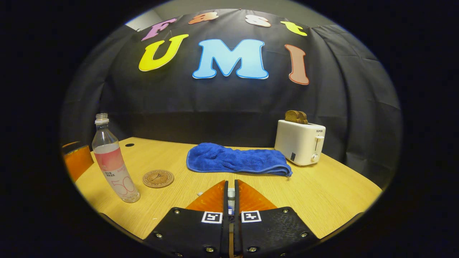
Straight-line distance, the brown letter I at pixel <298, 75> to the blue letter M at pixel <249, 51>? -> 12.9 inches
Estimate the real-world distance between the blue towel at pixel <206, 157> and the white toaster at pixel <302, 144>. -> 12.9 inches
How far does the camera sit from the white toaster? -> 12.9 inches
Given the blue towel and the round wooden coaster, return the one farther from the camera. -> the blue towel
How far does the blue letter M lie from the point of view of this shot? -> 18.5 inches
